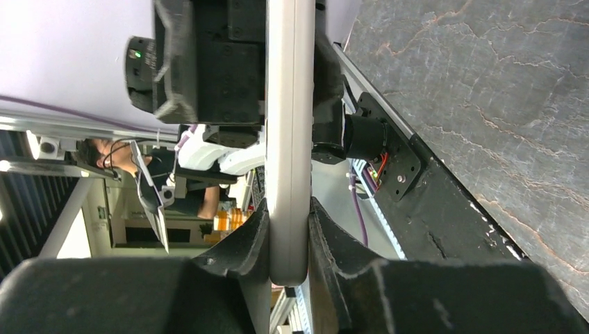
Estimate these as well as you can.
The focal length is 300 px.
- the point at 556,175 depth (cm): 23.1
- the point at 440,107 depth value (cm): 35.0
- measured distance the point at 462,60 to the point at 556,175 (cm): 15.7
